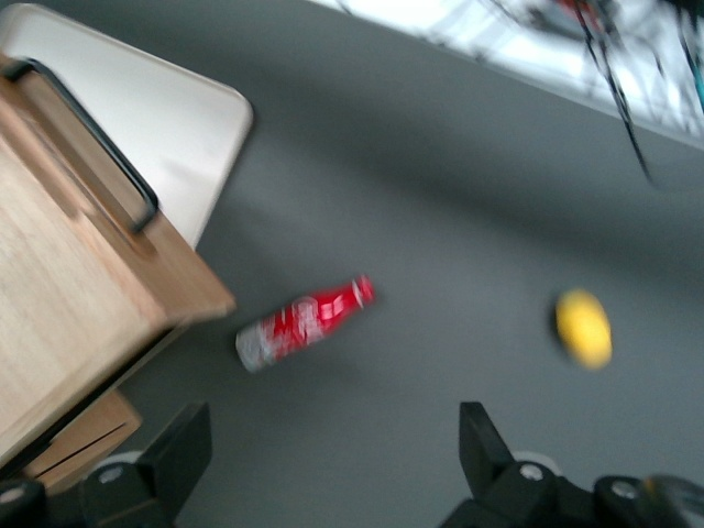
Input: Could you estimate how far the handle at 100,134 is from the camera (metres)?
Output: Approx. 0.333 metres.
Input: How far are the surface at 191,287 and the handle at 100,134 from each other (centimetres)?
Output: Approx. 14.3 centimetres.
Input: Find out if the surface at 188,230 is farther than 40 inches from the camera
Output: No.
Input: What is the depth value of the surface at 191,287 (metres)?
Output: Approx. 0.380 metres.
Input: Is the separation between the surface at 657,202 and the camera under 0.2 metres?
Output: No.
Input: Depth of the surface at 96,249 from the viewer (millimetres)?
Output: Approx. 313 millimetres.
